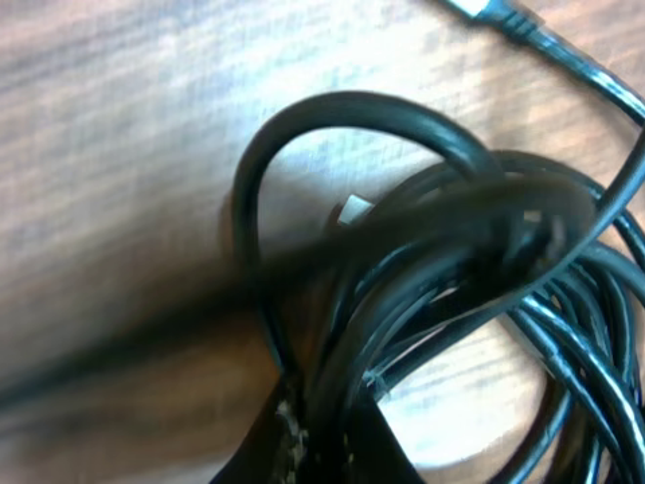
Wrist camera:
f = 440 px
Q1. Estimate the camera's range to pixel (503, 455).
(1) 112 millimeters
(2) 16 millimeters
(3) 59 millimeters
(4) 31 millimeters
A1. 1

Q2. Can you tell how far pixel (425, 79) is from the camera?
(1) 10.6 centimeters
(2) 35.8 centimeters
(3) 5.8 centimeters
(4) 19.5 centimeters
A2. 1

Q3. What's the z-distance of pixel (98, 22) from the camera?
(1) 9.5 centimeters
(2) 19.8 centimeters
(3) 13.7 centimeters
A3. 1

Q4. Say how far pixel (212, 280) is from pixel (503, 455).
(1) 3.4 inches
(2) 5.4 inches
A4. 1

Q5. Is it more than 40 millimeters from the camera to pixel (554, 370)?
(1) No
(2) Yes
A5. 2

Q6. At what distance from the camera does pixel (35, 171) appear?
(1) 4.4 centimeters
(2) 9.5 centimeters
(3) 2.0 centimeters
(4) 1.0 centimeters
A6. 2

